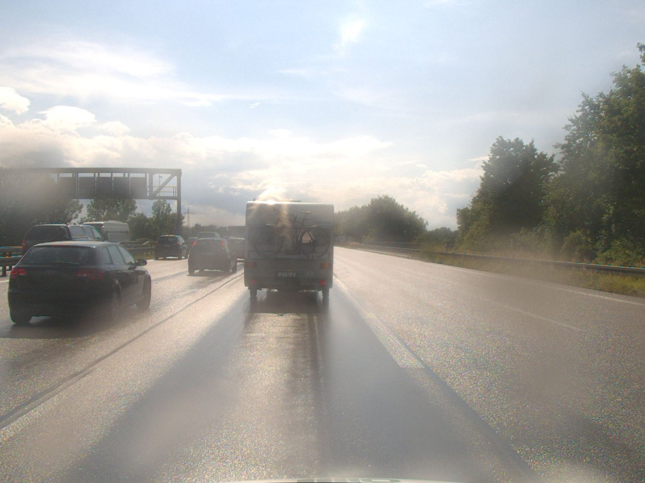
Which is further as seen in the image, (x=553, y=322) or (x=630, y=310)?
(x=630, y=310)

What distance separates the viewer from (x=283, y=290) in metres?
15.9

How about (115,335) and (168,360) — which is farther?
(115,335)

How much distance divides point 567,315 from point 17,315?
10442 mm

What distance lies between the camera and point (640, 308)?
15.6 meters

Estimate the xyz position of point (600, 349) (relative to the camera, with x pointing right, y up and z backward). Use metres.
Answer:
(3.96, -1.47, -9.36)

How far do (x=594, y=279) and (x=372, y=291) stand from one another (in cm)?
898

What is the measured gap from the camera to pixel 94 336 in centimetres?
996

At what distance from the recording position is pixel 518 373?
7533 mm

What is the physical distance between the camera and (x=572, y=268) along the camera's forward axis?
2607 cm

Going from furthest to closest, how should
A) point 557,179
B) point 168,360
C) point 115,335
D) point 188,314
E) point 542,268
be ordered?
point 557,179, point 542,268, point 188,314, point 115,335, point 168,360

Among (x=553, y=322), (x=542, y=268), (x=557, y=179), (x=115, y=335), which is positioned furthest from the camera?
(x=557, y=179)

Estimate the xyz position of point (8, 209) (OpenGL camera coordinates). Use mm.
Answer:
(-38448, 3669, -79162)

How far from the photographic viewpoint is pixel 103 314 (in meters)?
10.6

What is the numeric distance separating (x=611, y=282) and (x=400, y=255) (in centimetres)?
4364

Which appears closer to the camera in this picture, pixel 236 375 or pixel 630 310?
pixel 236 375

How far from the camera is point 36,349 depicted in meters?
8.79

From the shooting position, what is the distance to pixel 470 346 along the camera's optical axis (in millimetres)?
9417

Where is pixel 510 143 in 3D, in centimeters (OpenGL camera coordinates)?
(1371, 685, -4768)

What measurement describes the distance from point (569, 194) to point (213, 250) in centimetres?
2093

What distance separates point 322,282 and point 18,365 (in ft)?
27.5

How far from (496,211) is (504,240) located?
490 cm

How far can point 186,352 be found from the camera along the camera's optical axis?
28.8ft
